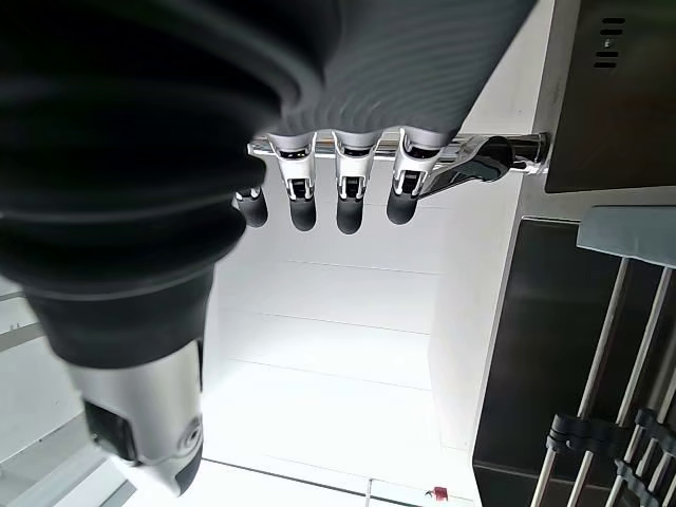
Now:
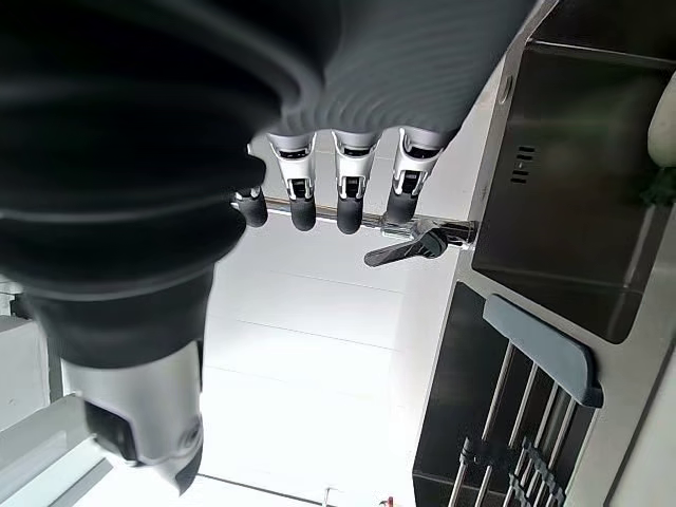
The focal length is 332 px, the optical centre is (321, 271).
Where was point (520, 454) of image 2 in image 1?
[632, 433]
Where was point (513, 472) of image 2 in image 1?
[623, 458]
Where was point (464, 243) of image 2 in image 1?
[530, 164]
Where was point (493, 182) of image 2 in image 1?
[570, 72]
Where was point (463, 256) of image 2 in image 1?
[529, 183]
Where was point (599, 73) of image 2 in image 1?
out of view
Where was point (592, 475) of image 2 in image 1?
out of view
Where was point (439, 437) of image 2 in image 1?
[506, 420]
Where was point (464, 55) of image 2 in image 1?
on the gripper
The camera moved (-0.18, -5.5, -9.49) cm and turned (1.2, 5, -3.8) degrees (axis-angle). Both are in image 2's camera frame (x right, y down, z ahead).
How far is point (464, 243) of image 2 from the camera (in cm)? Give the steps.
In image 1: (530, 164)
Lens distortion: small
Without the rotation = (530, 164) rotated by (-1.2, -5, 3.8) degrees = (496, 189)
Shift in y = 189 - 243 = -54 px
Pixels from centre = 189 - 271 = -82 px
Depth = (focal length · move down - pixels from centre · move ahead) / shift = (332 · (-5.5) - (-82) · (-9.49)) / (-54) = (-1826 - 778.18) / (-54) = -2604.18 / (-54) = 48.2 cm
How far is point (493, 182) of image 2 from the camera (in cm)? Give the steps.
In image 1: (570, 72)
Lens distortion: small
Without the rotation = (570, 72) rotated by (-1.2, -5, 3.8) degrees = (536, 107)
Shift in y = 107 - 182 = -75 px
Pixels from centre = 107 - 271 = -164 px
Depth = (focal length · move down - pixels from centre · move ahead) / shift = (332 · (-5.5) - (-164) · (-9.49)) / (-75) = (-1826 - 1556.36) / (-75) = -3382.36 / (-75) = 45.1 cm
